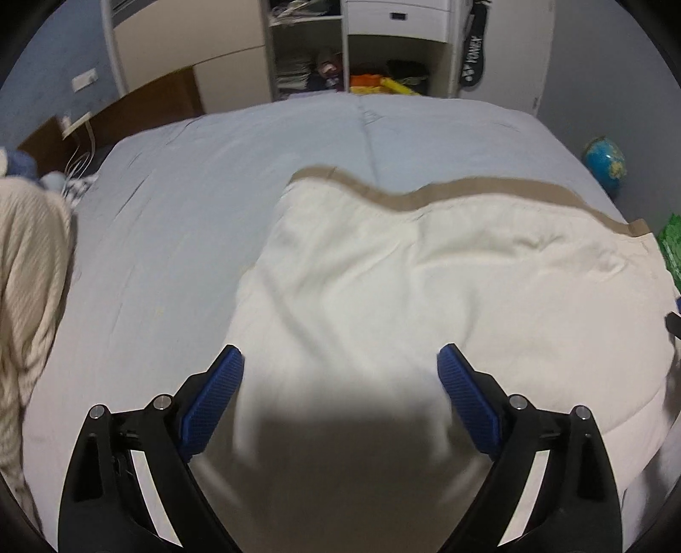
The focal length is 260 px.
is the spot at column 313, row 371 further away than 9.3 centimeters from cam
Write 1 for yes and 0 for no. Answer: 1
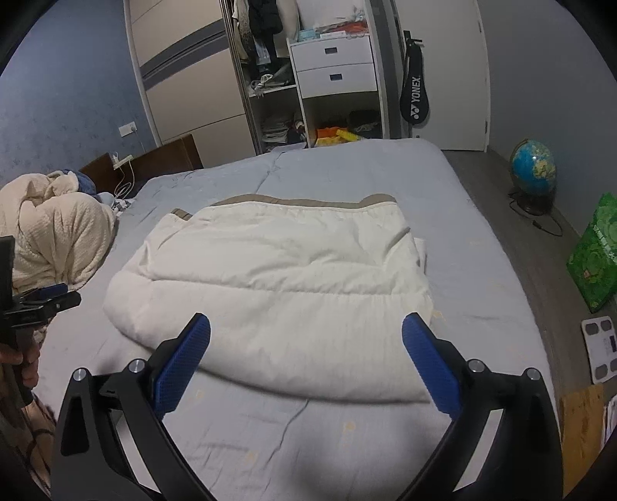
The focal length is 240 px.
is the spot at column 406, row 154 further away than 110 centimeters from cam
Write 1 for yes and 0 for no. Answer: 0
